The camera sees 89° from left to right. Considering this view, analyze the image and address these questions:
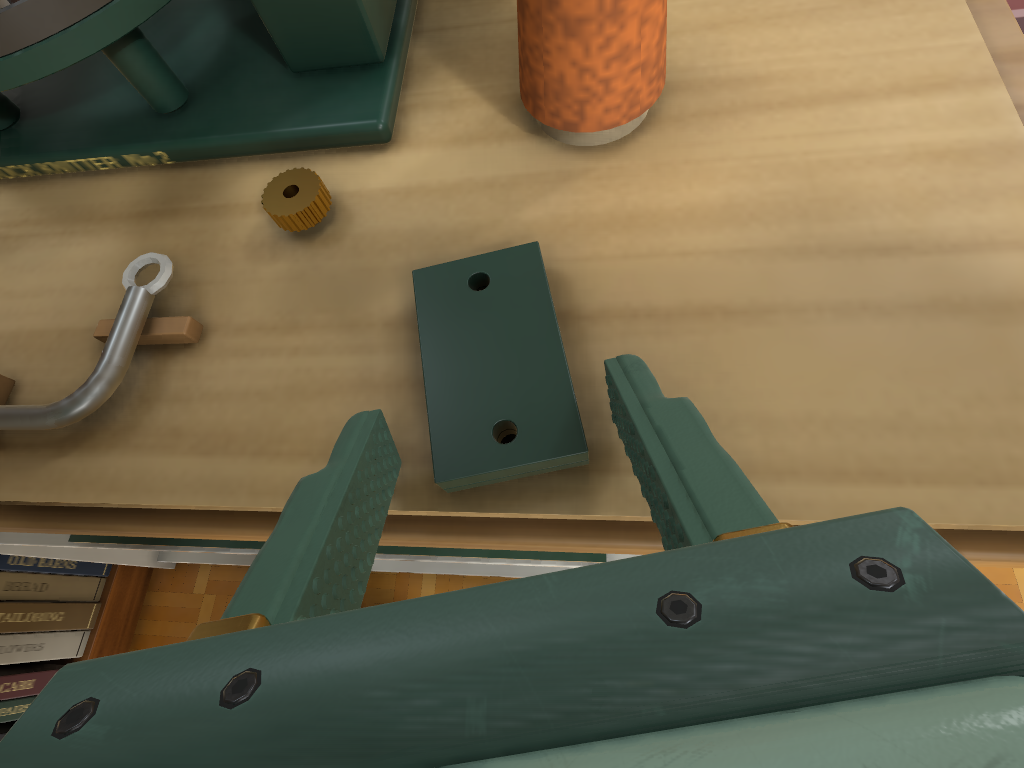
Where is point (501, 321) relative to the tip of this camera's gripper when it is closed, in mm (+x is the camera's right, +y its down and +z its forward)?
(1, -29, 13)

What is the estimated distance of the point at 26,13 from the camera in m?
0.18

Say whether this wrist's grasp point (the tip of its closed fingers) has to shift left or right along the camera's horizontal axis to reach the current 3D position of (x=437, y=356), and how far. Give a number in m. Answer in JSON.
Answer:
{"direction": "left", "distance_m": 0.020}

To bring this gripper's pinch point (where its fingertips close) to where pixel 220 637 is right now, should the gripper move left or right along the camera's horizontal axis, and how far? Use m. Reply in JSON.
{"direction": "left", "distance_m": 0.034}

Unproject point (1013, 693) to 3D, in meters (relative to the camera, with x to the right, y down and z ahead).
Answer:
(0.041, 0.025, 0.042)

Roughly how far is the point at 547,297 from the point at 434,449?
0.197ft

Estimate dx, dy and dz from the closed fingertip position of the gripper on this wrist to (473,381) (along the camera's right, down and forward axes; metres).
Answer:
(-0.008, -0.009, 0.006)

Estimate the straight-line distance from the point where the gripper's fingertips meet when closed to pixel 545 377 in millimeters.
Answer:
18

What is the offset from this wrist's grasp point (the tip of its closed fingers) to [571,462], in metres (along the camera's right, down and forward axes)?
(0.022, 0.015, 0.000)

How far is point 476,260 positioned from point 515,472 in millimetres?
74

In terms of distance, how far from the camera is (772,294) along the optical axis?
0.17 metres

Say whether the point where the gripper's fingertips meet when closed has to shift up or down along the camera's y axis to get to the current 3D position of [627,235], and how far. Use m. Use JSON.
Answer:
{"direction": "up", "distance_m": 0.063}

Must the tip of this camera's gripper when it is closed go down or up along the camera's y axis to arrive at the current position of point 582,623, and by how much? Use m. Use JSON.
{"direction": "down", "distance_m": 0.018}

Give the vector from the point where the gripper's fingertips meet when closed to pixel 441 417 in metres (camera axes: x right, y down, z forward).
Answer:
(-0.017, 0.002, 0.003)

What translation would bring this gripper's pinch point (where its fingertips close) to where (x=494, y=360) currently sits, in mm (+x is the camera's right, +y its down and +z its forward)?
(-1, -16, 8)

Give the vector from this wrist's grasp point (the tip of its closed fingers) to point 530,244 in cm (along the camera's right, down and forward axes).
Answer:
(1.0, -5.6, 2.3)

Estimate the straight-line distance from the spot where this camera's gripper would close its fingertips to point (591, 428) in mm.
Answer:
31

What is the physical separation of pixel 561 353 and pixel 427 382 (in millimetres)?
43

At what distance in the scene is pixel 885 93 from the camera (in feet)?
0.64

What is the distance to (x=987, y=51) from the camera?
197 millimetres
